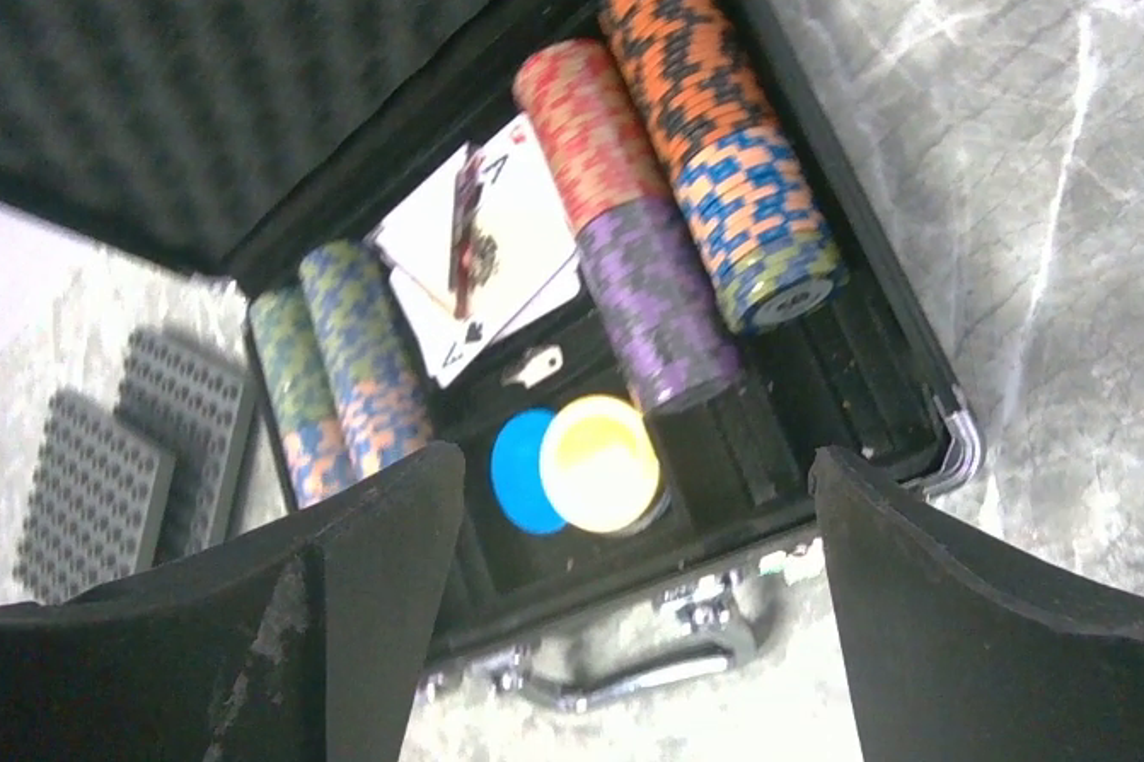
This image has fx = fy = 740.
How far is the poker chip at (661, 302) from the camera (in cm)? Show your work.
Real size ≈ 3.8 cm
Opposite edges: (603, 327), (707, 284)
Size in pixels = √((707 - 603)² + (327 - 284)²) = 113 px
Depth = focal length · real size / size in pixels = 740 · 3.8 / 113 = 24.9 cm
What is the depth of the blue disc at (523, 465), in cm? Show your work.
Real size ≈ 5.0 cm
Opposite edges: (517, 414), (532, 535)
Size in pixels = √((532 - 517)² + (535 - 414)²) = 122 px
Depth = focal length · real size / size in pixels = 740 · 5.0 / 122 = 30.3 cm
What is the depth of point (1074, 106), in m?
0.22
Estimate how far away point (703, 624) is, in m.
0.24
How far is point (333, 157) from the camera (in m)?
0.33
